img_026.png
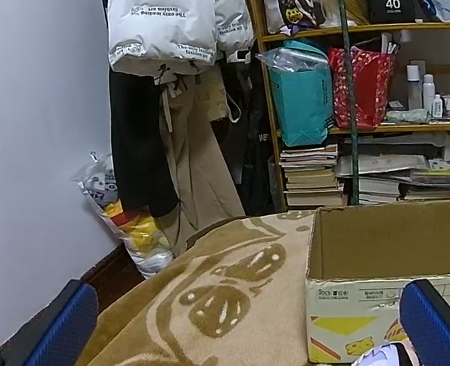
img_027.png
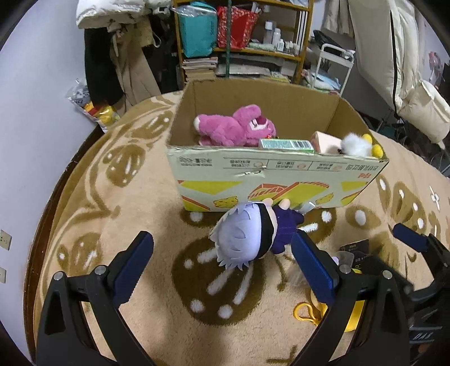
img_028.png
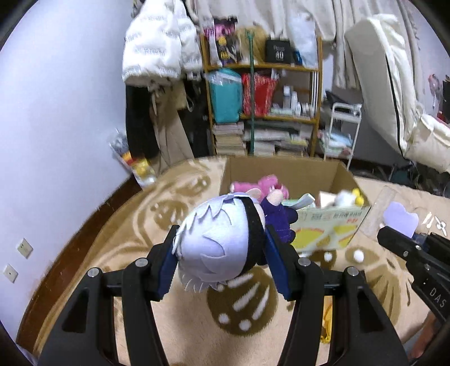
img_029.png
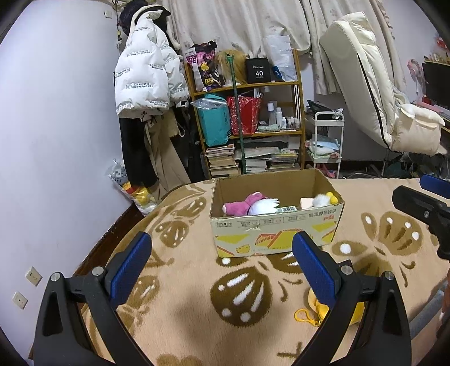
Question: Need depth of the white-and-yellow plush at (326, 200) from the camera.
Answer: 28.2 cm

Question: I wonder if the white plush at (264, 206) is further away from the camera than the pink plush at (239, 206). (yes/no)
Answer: No

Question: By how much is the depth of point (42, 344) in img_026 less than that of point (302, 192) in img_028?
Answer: 28.4 cm

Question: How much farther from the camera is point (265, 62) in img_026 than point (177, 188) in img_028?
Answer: 58.8 cm

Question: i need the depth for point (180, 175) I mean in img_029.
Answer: 118.5 cm

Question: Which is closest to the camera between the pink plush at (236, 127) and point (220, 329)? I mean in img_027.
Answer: Point (220, 329)

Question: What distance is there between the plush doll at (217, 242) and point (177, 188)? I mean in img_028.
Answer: 40.0 cm

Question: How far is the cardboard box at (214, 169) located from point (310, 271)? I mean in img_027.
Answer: 10.4 cm

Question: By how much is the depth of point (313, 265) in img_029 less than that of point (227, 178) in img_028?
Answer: 24.1 cm

